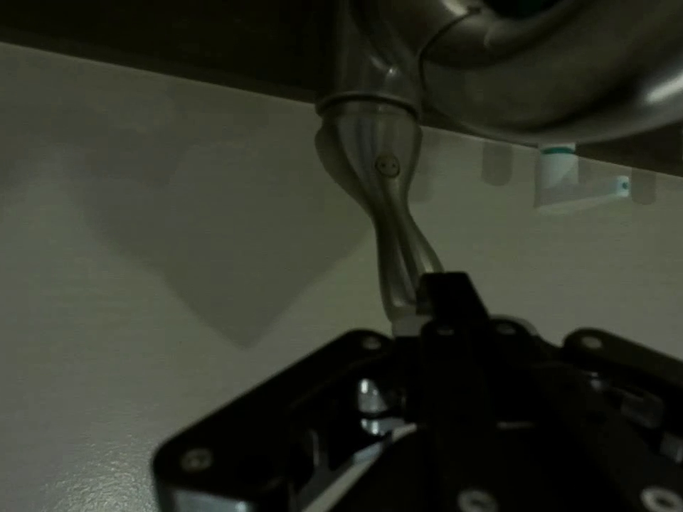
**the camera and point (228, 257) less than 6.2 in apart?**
no

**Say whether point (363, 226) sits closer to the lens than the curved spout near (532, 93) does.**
no

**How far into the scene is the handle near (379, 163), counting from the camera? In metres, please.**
0.221 m from the camera.

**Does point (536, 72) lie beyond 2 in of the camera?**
yes

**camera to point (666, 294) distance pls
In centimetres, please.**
It's 42.2 cm away.

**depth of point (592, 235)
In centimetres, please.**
40.2 cm or so.

